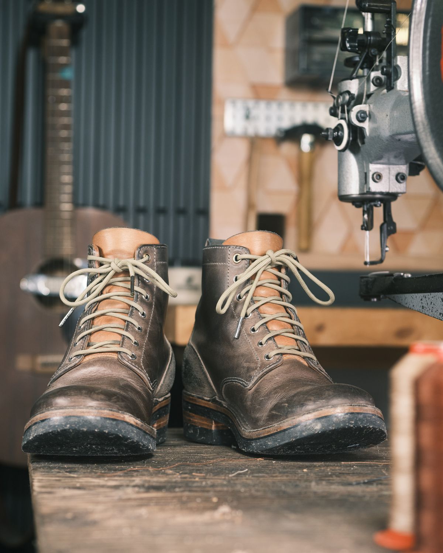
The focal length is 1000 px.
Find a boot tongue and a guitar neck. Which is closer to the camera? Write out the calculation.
Boot tongue: at (122, 251), depth: about 96.3 cm
Guitar neck: at (59, 142), depth: about 185.0 cm
Comparison: 96.3 < 185.0
Closer: boot tongue
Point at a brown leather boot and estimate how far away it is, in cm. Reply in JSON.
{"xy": [112, 356], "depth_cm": 91.0}
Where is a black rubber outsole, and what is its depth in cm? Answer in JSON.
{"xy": [291, 437], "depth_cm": 85.0}
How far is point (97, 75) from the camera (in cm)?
201.8
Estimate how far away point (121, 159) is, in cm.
203.3
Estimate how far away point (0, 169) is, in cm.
197.2
